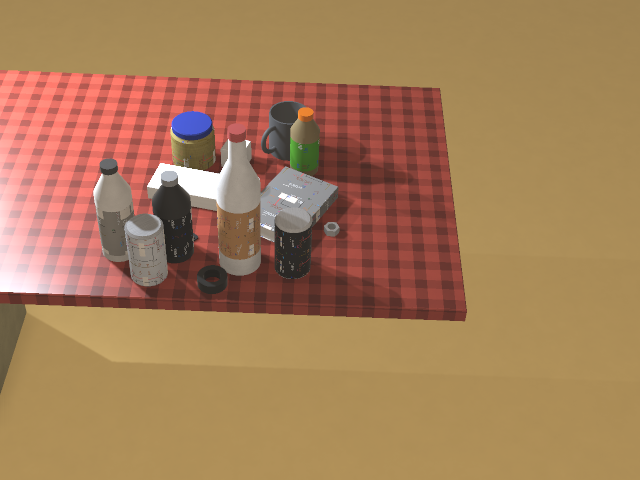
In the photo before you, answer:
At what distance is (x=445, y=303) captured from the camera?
176.1 centimetres

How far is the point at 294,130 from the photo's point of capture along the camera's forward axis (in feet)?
6.374

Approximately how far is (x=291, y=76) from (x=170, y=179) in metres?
2.092

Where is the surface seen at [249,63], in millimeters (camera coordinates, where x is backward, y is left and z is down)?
(-3783, 269, -674)

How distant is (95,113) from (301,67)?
1734 millimetres

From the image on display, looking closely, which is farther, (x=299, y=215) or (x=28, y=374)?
(x=28, y=374)

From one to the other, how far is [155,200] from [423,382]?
119.4 cm

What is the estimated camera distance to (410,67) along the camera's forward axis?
3.803 metres

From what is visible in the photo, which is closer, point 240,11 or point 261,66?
point 261,66

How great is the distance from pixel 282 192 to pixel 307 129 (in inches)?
5.23

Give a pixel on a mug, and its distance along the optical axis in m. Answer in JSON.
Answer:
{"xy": [280, 129], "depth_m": 1.990}

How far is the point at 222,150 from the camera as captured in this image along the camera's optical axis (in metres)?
1.989

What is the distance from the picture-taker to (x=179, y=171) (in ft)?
6.414

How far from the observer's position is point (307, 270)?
1791 mm

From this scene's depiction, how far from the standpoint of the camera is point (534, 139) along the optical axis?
349.6 cm

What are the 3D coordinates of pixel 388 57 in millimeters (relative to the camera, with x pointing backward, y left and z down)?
(-3849, -266, -709)

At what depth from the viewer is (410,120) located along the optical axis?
2.159m

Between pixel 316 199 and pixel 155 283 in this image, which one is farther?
pixel 316 199
